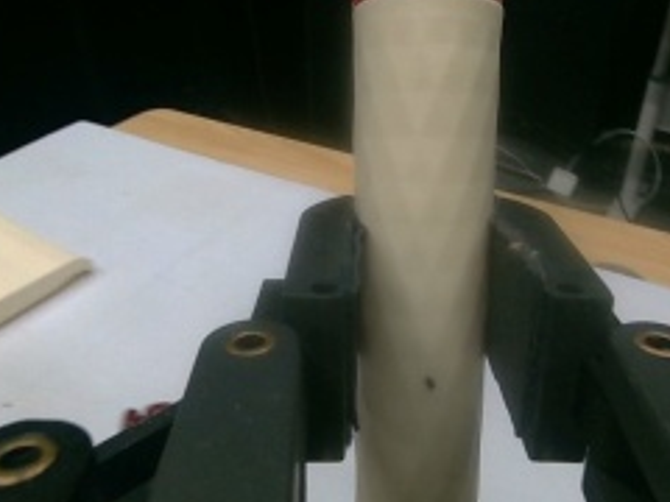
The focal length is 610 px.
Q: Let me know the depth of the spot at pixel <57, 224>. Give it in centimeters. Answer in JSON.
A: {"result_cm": 48.8}
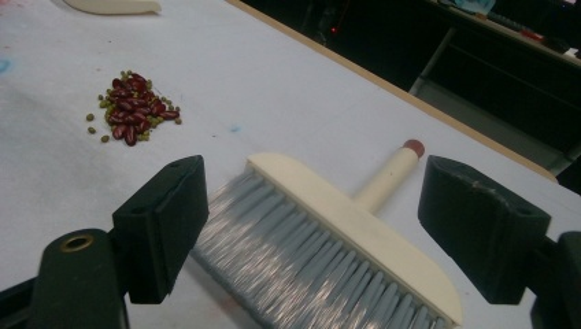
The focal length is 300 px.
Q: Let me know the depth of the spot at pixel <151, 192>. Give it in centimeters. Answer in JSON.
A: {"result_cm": 7.4}
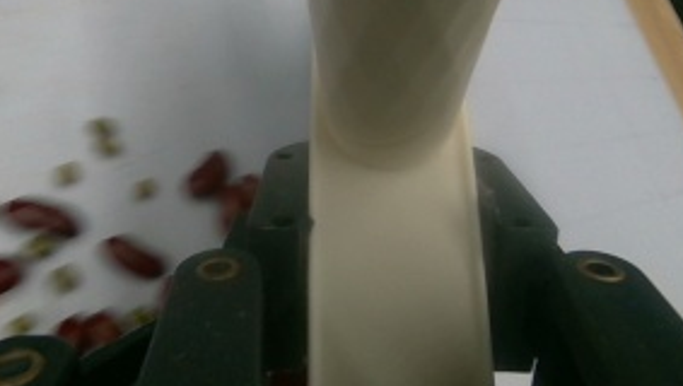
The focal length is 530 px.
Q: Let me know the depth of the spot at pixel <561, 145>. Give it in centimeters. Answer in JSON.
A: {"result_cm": 21.2}
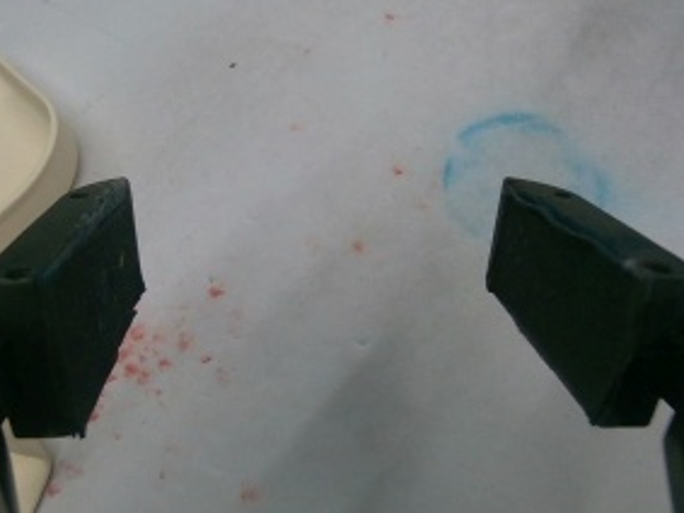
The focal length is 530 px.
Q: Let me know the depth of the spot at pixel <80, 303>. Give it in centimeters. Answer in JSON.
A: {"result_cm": 8.1}
